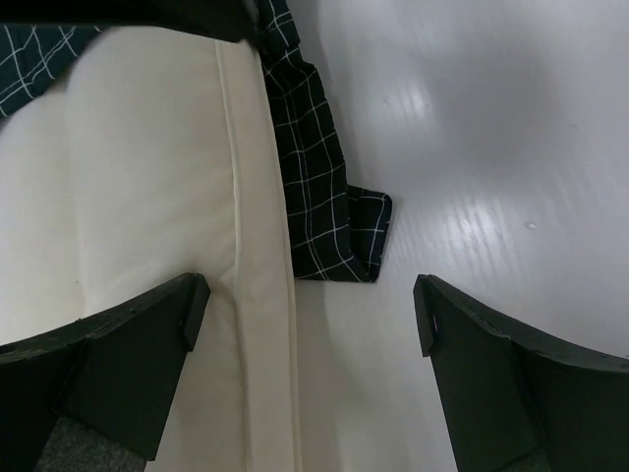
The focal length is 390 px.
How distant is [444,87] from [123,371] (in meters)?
0.168

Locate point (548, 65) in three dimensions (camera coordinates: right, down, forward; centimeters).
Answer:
(9.5, -7.0, 15.7)

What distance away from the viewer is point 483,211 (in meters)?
0.165

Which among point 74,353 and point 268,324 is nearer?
point 74,353

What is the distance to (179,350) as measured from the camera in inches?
5.10

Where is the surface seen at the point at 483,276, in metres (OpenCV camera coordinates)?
(0.070, 0.019, 0.164)

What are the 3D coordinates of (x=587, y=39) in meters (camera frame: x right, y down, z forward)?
(0.107, -0.077, 0.151)

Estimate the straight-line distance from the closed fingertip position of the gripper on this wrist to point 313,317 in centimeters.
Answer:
5.6

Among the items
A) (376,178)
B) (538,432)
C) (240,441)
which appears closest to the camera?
(538,432)

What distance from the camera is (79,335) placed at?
85 mm

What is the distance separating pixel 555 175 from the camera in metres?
0.154

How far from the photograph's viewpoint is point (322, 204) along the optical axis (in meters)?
0.185

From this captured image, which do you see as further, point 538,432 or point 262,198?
point 262,198

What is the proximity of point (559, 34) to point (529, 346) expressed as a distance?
142mm

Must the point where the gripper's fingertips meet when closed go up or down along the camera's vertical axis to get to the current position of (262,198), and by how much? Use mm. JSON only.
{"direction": "up", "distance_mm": 33}

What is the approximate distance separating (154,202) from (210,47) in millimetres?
70

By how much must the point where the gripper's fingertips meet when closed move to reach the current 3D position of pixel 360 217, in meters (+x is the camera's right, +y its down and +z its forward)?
(0.025, -0.026, 0.035)

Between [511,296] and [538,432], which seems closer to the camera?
[538,432]

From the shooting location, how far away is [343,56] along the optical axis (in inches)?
7.87

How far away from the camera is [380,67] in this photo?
7.53 inches

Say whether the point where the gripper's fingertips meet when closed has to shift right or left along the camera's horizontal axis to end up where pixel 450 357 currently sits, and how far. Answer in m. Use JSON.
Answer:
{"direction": "right", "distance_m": 0.045}

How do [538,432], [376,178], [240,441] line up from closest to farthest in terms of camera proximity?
[538,432]
[240,441]
[376,178]

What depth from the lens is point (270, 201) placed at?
0.155 meters

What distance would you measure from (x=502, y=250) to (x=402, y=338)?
6.0 centimetres

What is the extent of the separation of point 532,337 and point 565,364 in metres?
0.021

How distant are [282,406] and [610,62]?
0.182 meters

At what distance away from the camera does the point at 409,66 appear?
0.185 metres
